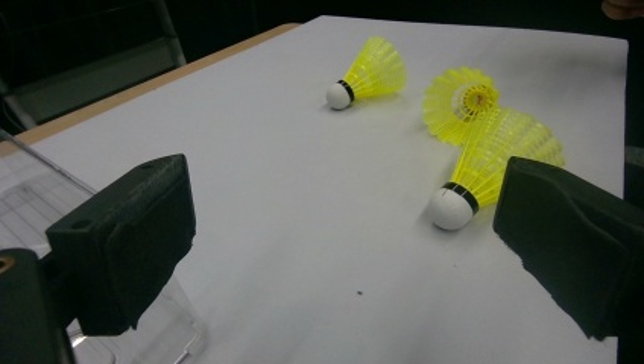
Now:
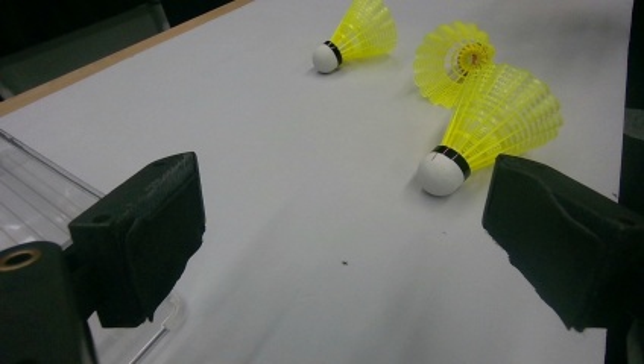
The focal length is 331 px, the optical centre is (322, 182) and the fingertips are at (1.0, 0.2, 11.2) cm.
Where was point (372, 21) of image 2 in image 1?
[383, 63]
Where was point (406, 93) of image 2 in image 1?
[415, 130]
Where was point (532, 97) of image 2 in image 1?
[535, 140]
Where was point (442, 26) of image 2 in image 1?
[449, 70]
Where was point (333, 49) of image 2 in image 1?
[346, 87]
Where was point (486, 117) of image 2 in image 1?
[493, 157]
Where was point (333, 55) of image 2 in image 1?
[346, 93]
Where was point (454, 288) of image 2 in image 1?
[467, 320]
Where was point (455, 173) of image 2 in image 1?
[464, 209]
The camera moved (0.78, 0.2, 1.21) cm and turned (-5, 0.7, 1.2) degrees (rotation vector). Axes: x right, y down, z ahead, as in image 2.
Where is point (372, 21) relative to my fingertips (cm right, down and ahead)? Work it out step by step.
In image 1: (383, 63)
Lens distortion: small
Corrected for the turn = (383, 63) rotated by (5, -0.7, -1.2) degrees = (378, 28)
Parallax in y = 28 − 21 = 7 px, too small to triangulate
Estimated depth ≈ 32.0 cm
Right of the camera = (x − centre x) × depth / focal length = (372 − 322) × 32.0 / 331 = 4.8 cm
Down from the camera = (y − centre y) × depth / focal length = (21 − 182) × 32.0 / 331 = -15.6 cm
From the fingertips = (right, down, depth) − fingertips = (4.8, -15.6, 32.0) − (1.0, 0.2, 11.2) = (3.8, -15.8, 20.8) cm
If I closed now, would that point be between the fingertips? no
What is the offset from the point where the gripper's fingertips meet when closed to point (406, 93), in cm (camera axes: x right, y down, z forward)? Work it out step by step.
In image 1: (415, 130)
Lens distortion: small
Corrected for the turn = (415, 130) rotated by (5, -0.7, -1.2) degrees = (411, 98)
Parallax in x = 411 − 406 = 5 px, too small to triangulate
Estimated depth ≈ 29.8 cm
Right of the camera = (x − centre x) × depth / focal length = (406 − 322) × 29.8 / 331 = 7.6 cm
Down from the camera = (y − centre y) × depth / focal length = (93 − 182) × 29.8 / 331 = -8.0 cm
From the fingertips = (right, down, depth) − fingertips = (7.6, -8.0, 29.8) − (1.0, 0.2, 11.2) = (6.6, -8.2, 18.6) cm
If I closed now, would that point be between the fingertips? no
